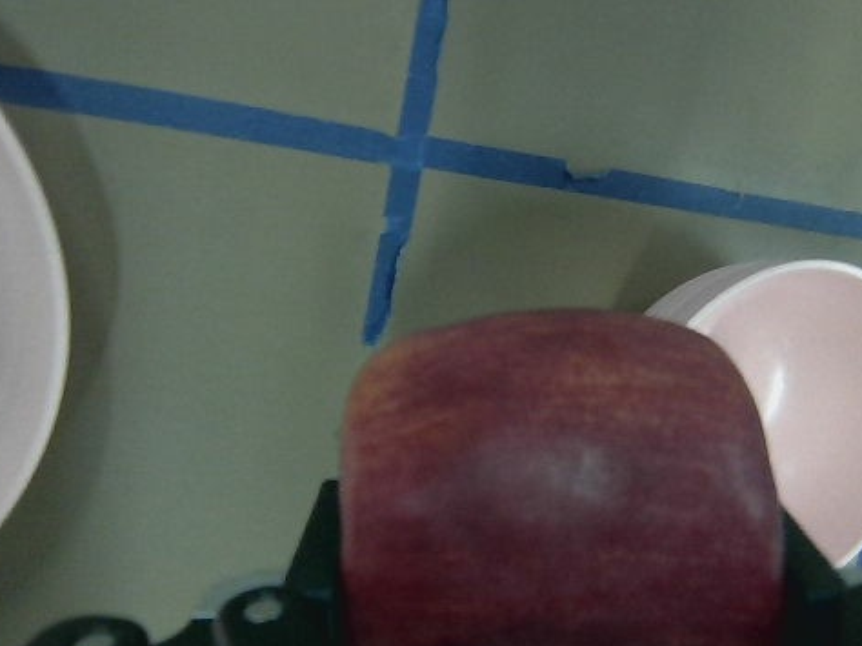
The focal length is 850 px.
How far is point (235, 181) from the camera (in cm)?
24.6
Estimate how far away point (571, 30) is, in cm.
27.0
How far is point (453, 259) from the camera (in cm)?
27.6
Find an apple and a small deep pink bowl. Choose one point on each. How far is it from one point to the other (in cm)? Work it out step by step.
Apple: at (562, 523), depth ≈ 12.2 cm
Small deep pink bowl: at (824, 344), depth ≈ 30.8 cm
Offset across the image ≈ 11.4 cm
Depth offset = 30.8 - 12.2 = 18.6 cm
Straight-line distance = sqrt(offset across the image^2 + depth offset^2) = sqrt(11.4^2 + 18.6^2) = 21.8 cm
